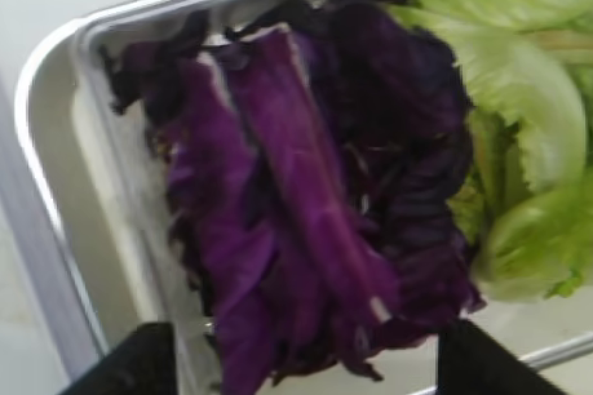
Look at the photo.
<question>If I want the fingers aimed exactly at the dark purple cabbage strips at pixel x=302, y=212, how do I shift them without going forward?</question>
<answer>left: 0.000m, up: 0.004m</answer>
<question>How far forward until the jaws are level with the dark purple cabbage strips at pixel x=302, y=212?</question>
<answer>0.073m</answer>
